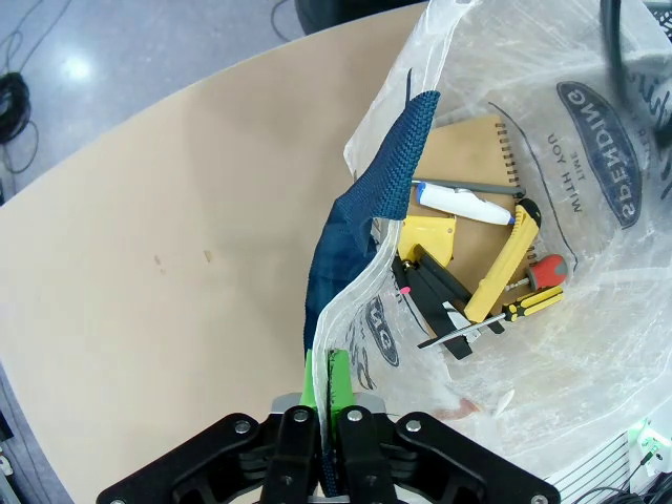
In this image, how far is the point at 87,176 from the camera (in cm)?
37.7

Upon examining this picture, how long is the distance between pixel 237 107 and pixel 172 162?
3.71 inches

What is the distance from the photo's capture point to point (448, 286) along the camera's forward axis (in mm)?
323

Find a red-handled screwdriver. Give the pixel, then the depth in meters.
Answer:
(544, 272), 0.322 meters

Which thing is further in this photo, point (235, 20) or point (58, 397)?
point (235, 20)

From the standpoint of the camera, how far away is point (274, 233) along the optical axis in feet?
1.265

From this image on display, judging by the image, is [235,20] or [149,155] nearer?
[149,155]

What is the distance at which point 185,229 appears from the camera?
38.3 centimetres

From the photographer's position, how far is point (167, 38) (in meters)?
1.174

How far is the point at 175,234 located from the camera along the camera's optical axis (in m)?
0.383

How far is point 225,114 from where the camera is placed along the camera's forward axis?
14.95 inches

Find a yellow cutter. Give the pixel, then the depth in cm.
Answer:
[504, 263], 31.6 cm

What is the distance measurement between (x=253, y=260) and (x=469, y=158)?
241 millimetres

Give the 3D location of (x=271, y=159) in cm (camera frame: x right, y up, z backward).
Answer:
(-7.6, 11.9, -38.3)

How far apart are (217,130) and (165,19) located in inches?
51.38

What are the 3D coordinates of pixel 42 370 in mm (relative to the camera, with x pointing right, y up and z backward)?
(-402, -132, -381)

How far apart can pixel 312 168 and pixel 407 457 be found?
33.3 centimetres

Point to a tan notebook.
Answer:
(473,173)

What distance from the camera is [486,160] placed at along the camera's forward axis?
1.115 feet
